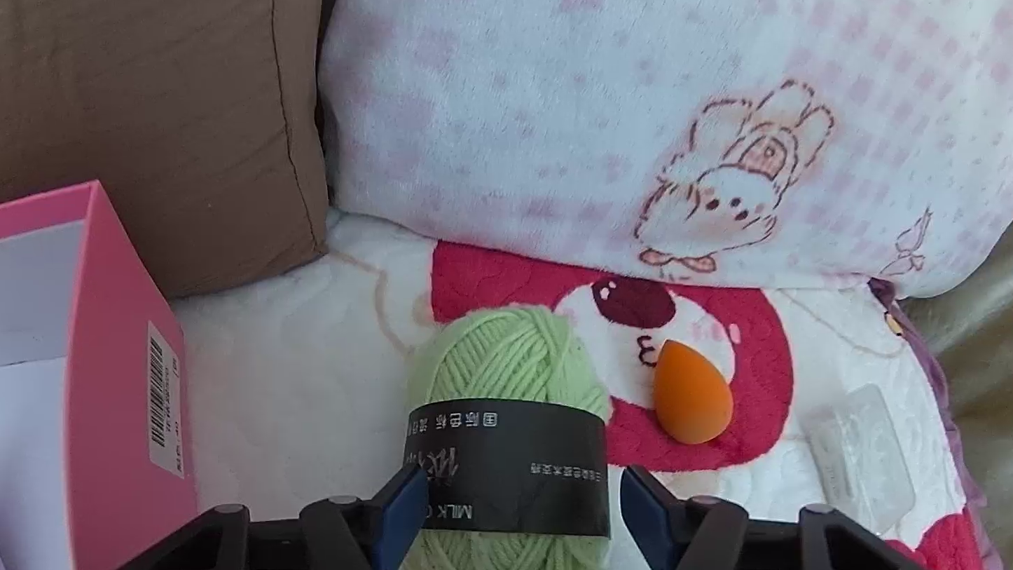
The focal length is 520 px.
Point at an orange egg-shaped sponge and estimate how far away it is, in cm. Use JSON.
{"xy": [691, 390], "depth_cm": 24.2}
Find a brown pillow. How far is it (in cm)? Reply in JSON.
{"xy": [147, 58], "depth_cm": 10.8}
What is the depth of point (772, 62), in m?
0.185
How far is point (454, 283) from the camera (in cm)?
25.4
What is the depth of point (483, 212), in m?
0.234
